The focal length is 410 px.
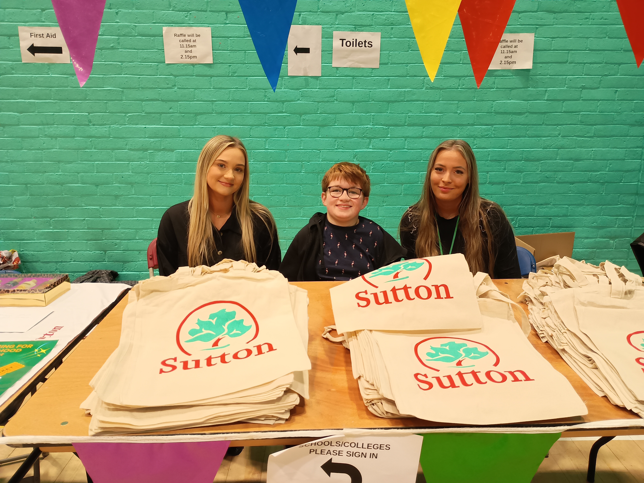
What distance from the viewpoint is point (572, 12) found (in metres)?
3.10

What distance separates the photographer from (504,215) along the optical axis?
7.07 feet

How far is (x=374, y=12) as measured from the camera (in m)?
3.07

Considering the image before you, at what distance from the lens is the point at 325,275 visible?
6.01 ft

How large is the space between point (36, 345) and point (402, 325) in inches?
40.5

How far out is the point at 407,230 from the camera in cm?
220

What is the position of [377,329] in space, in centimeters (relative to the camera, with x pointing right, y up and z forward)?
(14, -22, 103)

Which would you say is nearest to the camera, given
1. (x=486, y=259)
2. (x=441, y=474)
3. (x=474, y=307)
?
(x=441, y=474)

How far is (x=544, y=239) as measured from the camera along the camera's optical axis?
3.11 m

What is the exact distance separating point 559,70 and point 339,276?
2738 mm

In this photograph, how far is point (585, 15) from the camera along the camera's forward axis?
311cm

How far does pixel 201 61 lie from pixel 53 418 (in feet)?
9.49

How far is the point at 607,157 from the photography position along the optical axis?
11.1ft

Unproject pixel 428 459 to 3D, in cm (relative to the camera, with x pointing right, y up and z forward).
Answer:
(22, -45, 83)

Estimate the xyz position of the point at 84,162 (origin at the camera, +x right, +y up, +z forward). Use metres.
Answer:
(-1.91, 0.64, 3.26)

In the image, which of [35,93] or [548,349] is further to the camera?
[35,93]

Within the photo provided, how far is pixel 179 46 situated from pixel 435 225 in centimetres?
237

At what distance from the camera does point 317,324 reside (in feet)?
4.07

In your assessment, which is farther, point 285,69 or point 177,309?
point 285,69

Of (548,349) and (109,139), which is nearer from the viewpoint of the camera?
(548,349)

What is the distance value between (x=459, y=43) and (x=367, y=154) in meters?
1.08

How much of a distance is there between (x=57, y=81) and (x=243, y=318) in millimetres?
3097

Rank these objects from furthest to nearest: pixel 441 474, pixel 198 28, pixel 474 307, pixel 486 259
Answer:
pixel 198 28 → pixel 486 259 → pixel 474 307 → pixel 441 474
